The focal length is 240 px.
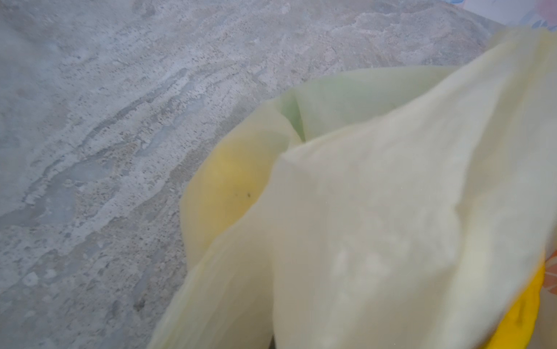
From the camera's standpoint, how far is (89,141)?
0.158m

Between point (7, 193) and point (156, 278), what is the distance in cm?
8.7

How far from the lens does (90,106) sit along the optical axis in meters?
0.169

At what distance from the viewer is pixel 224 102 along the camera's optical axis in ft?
0.647

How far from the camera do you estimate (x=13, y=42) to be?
178mm

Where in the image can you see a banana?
[507,335]

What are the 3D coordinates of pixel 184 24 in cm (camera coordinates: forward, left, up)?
(22.6, 8.0, 12.0)

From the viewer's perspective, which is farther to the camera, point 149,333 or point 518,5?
point 518,5

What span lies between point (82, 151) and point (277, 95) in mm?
139

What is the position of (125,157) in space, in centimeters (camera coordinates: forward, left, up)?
(15.8, 9.4, 0.9)

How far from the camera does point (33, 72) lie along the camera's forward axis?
0.561ft

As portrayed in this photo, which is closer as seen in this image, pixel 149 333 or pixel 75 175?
pixel 149 333

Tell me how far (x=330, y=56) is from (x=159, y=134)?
0.600 ft

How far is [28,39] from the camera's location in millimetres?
182

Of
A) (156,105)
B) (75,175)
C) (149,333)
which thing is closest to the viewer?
(149,333)

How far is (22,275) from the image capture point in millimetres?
119

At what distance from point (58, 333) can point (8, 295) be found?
28mm

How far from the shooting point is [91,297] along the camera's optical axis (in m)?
0.121
